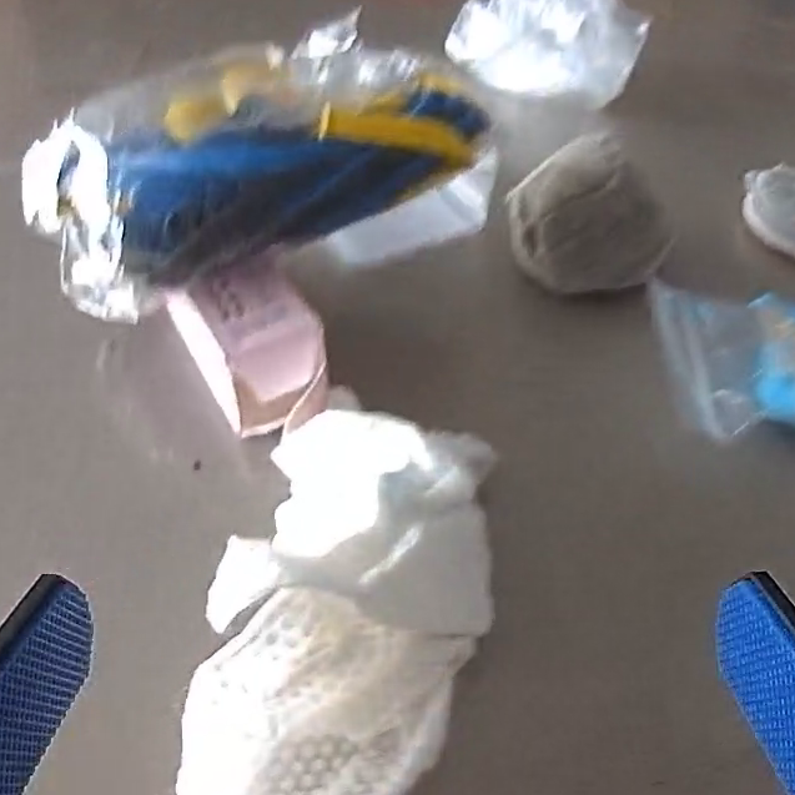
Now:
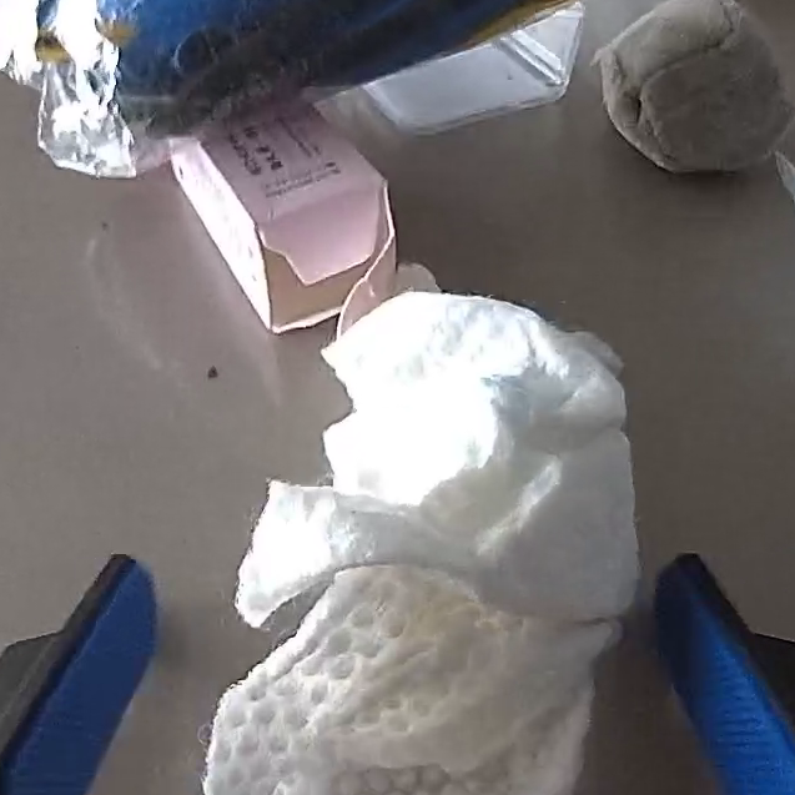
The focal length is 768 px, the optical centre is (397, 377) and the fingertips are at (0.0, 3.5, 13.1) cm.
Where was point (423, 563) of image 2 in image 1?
[321, 587]
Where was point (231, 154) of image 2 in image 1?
[209, 301]
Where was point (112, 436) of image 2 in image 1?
[124, 511]
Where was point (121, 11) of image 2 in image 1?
[124, 191]
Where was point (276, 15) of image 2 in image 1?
[237, 198]
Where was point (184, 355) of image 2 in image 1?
[176, 451]
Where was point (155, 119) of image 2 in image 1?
[151, 275]
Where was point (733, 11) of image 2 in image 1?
[614, 156]
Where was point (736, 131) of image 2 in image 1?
[618, 258]
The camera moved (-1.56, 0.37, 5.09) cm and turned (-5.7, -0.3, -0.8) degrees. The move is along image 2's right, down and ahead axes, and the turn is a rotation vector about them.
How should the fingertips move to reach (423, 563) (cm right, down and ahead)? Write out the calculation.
In image 1: (321, 587)
Lens distortion: small
Corrected for the turn = (321, 587) rotated by (5.7, 0.3, 0.8) degrees = (324, 506)
Disparity in x = 324 - 423 = -99 px
Pixels from centre = 324 - 397 = -73 px
Depth = (focal length · move right - pixels from centre · move ahead) / disparity = (768 · (-1.56) - (-73) · 5.09) / (-99) = (-1198.08 - (-371.57)) / (-99) = -826.51 / (-99) = 8.3 cm
Right of the camera = (x - centre x) · depth / focal length = (423 - 397) · 8.3 / 768 = 0.3 cm
Down from the camera = (y - centre y) · depth / focal length = (563 - 377) · 8.3 / 768 = 2.0 cm
Offset = (right, down, depth) - fingertips = (0.3, 2.0, 8.3) - (0.0, 3.5, 13.1) = (0.3, -1.5, -4.8) cm
Between the fingers? no
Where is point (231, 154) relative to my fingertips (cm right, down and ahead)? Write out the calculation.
In image 1: (209, 301)
Lens distortion: too large to triangulate
Estimated depth ≈ 14.5 cm
Right of the camera ≈ -3.3 cm
Down from the camera ≈ -4.4 cm
Offset = (right, down, depth) - fingertips = (-3.3, -4.4, 14.5) - (0.0, 3.5, 13.1) = (-3.3, -7.9, 1.4) cm
Between the fingers? no
